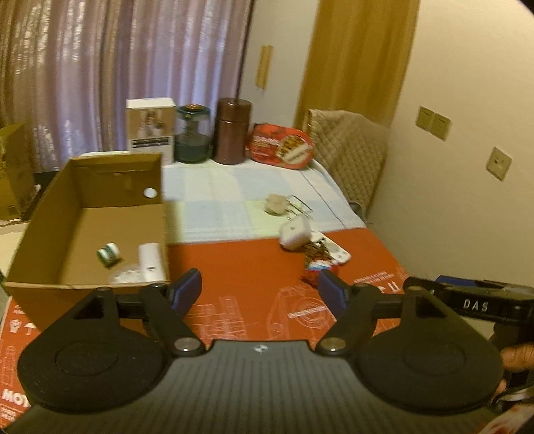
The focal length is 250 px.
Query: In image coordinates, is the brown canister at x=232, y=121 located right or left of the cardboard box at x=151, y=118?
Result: Right.
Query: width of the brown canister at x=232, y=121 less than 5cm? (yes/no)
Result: No.
